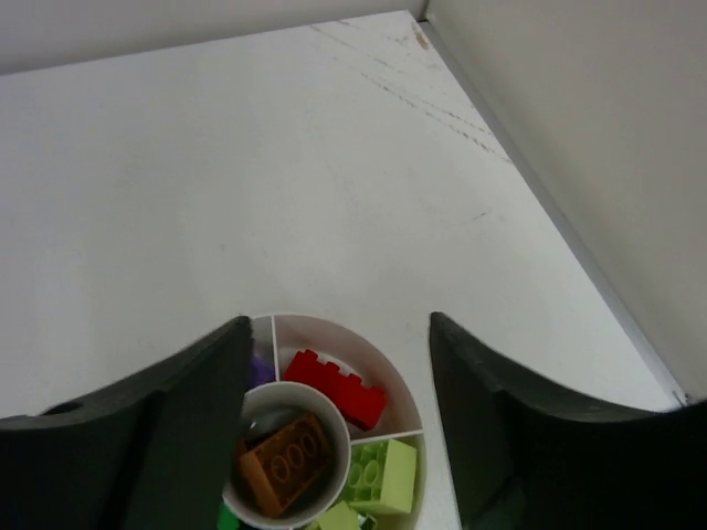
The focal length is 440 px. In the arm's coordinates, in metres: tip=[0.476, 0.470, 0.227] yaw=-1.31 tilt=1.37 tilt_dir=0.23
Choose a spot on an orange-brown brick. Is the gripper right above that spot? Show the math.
Orange-brown brick: at (283, 466)
Where the gripper would land: (314, 396)
Error right in the image ≈ -0.015 m
Error up in the image ≈ -0.038 m
Image right, in the arm's axes = (cos(yaw), sin(yaw)) = (cos(-1.31), sin(-1.31)) = (0.258, -0.966)
Image up, in the arm's axes = (-sin(yaw), cos(yaw)) = (0.966, 0.258)
Move = error right × image right + error up × image up = -0.015 × (0.258, -0.966) + (-0.038) × (0.966, 0.258) = (-0.041, 0.005) m
Goal = tip + move = (0.476, 0.470) + (-0.041, 0.005) = (0.435, 0.475) m
Length of the move = √((-0.041)² + 0.005²) = 0.041 m
Lined up (within 0.02 m)? 0.041 ≥ 0.02, so no
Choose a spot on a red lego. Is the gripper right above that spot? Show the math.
Red lego: at (361, 403)
Where the gripper would land: (314, 396)
Error right in the image ≈ 0.029 m
Error up in the image ≈ -0.001 m
Image right, in the arm's axes = (cos(yaw), sin(yaw)) = (cos(-1.31), sin(-1.31)) = (0.258, -0.966)
Image up, in the arm's axes = (-sin(yaw), cos(yaw)) = (0.966, 0.258)
Move = error right × image right + error up × image up = 0.029 × (0.258, -0.966) + (-0.001) × (0.966, 0.258) = (0.007, -0.028) m
Goal = tip + move = (0.476, 0.470) + (0.007, -0.028) = (0.483, 0.442) m
Length of the move = √(0.007² + (-0.028)²) = 0.029 m
Lined up (within 0.02 m)? 0.029 ≥ 0.02, so no
